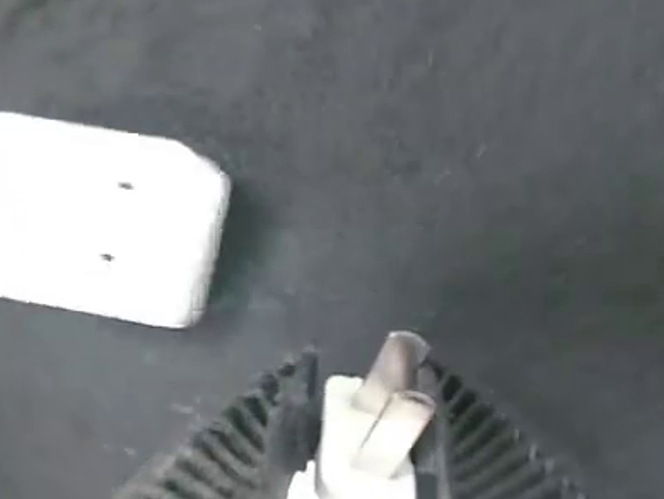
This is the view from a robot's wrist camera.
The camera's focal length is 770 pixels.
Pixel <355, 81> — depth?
~14.3 centimetres.

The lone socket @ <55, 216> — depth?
~13.9 centimetres.

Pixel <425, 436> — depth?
~11.5 centimetres.

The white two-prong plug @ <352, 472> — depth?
~11.4 centimetres.

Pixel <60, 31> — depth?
~15.2 centimetres.

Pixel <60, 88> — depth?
~15.3 centimetres.

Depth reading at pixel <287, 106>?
~14.6 centimetres.

